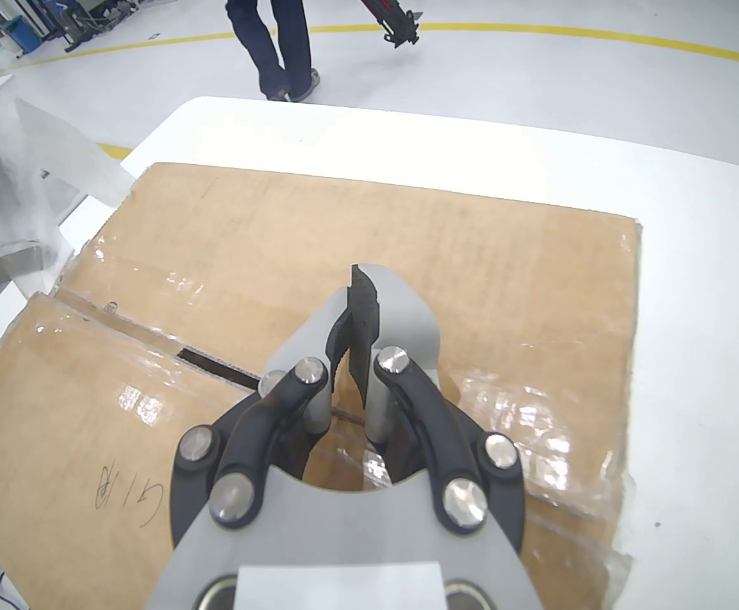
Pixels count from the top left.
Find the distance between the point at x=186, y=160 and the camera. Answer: roughly 50.5 centimeters
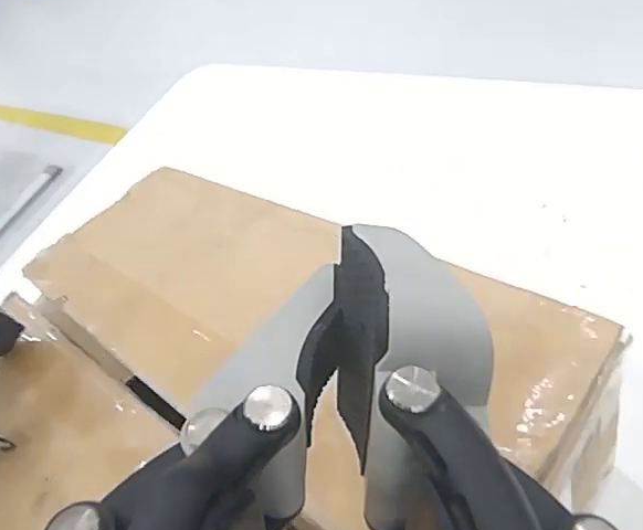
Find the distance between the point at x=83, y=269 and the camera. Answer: roughly 33.2 centimeters
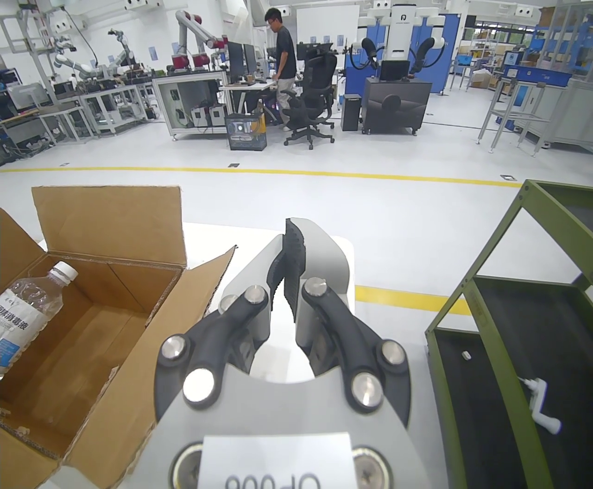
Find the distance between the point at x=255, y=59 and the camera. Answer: roughly 313.7 centimeters
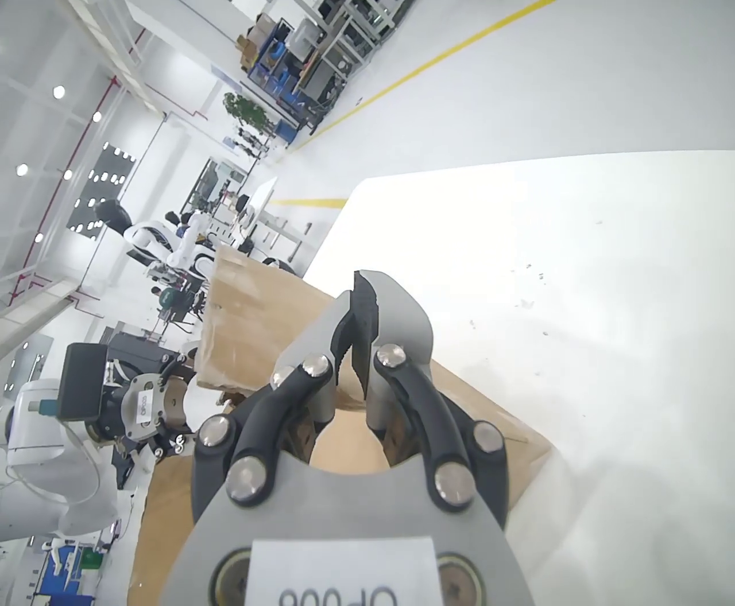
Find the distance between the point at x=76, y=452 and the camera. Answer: roughly 27.8 centimeters
